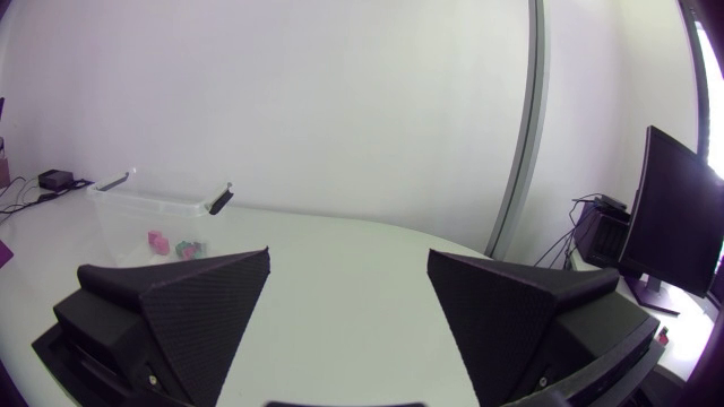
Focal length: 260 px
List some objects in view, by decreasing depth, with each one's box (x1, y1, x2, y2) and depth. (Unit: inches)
1. pink toy: [153, 236, 170, 256]; 13.8 in
2. clear plastic container: [87, 168, 233, 267]; 12.6 in

